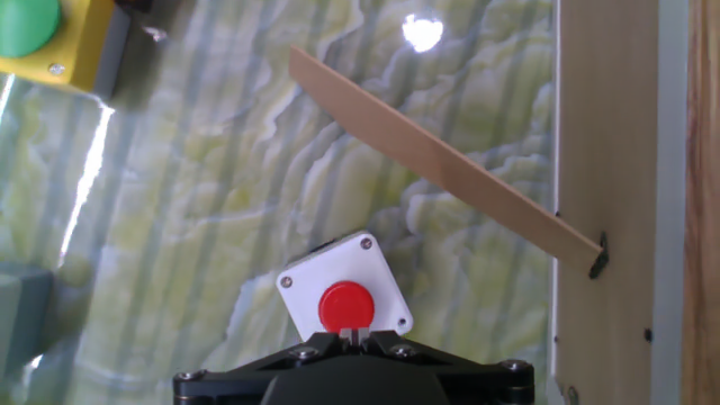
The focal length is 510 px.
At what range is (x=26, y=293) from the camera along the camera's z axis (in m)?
0.356

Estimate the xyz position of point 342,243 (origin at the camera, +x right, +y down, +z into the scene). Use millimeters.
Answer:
(-14, 30, 334)

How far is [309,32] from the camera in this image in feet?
1.299

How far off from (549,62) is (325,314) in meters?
0.268

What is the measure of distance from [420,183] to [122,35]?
0.821 feet

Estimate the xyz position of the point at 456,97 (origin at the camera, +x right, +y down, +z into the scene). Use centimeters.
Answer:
(7.4, -8.0, 40.3)

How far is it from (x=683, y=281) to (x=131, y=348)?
1.221 feet

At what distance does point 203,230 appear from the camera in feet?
1.287

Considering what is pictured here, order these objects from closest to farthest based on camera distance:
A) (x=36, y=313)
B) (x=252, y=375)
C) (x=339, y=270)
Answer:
(x=252, y=375) → (x=339, y=270) → (x=36, y=313)

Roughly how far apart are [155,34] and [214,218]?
147 mm

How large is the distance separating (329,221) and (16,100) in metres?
0.251

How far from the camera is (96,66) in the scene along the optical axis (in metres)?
0.352

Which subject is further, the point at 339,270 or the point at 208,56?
the point at 208,56

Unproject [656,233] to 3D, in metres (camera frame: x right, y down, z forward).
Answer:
(0.102, 0.012, 0.177)

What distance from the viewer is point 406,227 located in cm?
40.2

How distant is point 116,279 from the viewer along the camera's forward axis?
0.389 metres

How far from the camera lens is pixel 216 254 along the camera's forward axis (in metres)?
0.393

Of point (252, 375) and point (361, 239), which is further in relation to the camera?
point (361, 239)

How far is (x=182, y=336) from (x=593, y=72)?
1.107 feet

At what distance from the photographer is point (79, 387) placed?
389mm

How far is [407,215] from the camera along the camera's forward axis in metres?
0.402

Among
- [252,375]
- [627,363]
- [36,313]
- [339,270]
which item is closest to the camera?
[252,375]
